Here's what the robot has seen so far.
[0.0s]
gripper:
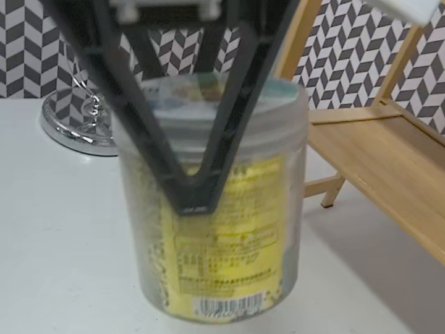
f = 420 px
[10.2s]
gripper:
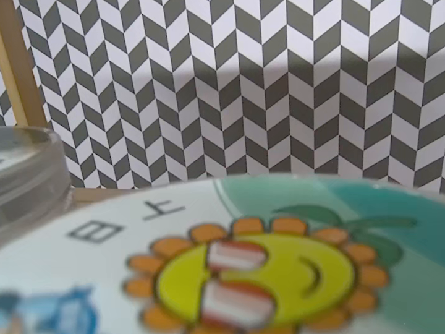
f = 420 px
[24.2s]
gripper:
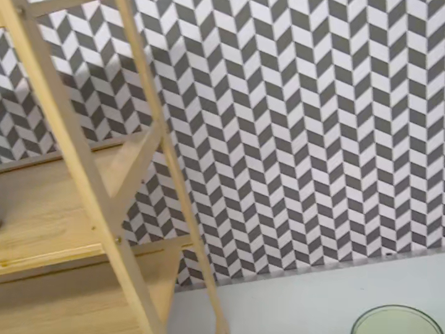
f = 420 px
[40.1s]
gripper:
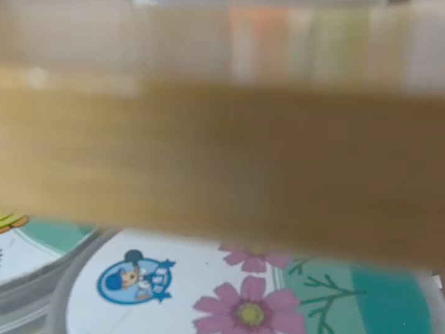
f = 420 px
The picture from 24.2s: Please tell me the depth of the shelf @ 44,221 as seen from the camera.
31.8 centimetres.
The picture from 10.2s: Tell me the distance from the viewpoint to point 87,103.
Somewhere near 50.3 centimetres.
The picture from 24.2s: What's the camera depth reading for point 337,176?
I'd say 65.5 centimetres.
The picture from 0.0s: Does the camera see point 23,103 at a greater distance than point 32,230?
Yes.
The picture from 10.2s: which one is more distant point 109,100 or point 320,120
Point 109,100 is further away.
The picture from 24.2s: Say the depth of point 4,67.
Roughly 62.3 centimetres from the viewpoint.
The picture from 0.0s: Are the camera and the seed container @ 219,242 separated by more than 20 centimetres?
No.
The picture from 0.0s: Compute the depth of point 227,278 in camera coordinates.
Roughly 16.5 centimetres from the viewpoint.
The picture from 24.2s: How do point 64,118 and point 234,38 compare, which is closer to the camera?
Point 64,118 is the nearer one.
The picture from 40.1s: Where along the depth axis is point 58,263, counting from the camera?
It's about 10.2 centimetres away.
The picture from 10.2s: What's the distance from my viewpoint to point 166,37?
Maybe 44.2 centimetres.
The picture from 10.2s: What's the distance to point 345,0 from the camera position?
Roughly 37.7 centimetres.
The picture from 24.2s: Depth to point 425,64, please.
Depth: 58.8 centimetres.
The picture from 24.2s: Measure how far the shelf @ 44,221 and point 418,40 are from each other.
About 51.6 centimetres, straight-line.
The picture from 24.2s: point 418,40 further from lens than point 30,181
Yes.
